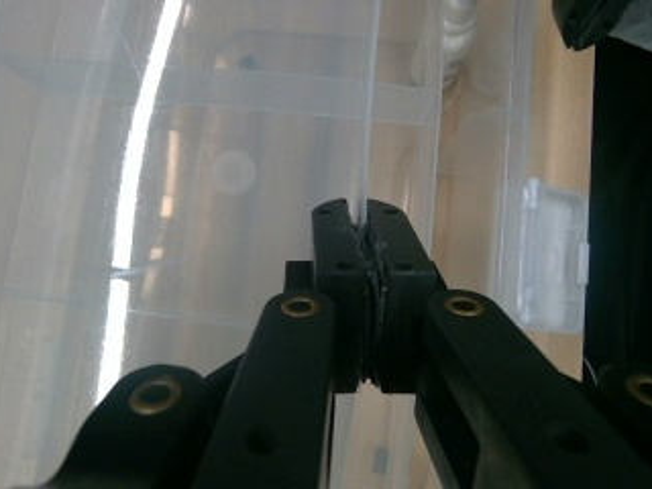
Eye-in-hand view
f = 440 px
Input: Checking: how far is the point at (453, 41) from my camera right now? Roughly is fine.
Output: Roughly 24 centimetres.
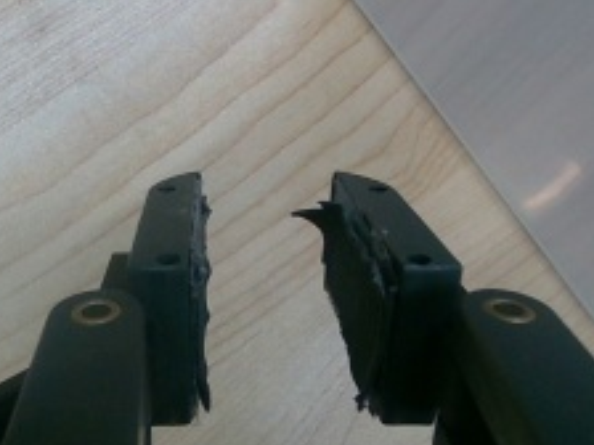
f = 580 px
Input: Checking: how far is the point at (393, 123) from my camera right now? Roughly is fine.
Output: Roughly 18 centimetres.
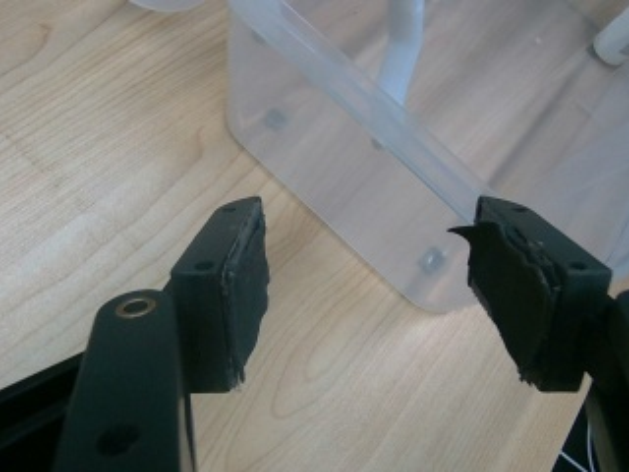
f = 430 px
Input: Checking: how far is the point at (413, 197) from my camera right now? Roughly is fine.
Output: Roughly 17 centimetres.
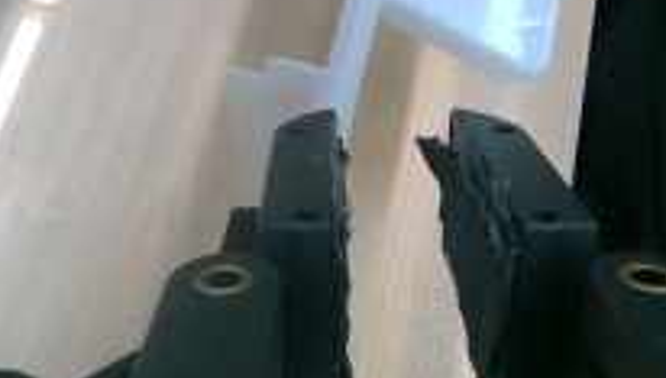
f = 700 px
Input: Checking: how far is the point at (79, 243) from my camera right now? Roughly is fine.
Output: Roughly 21 centimetres.
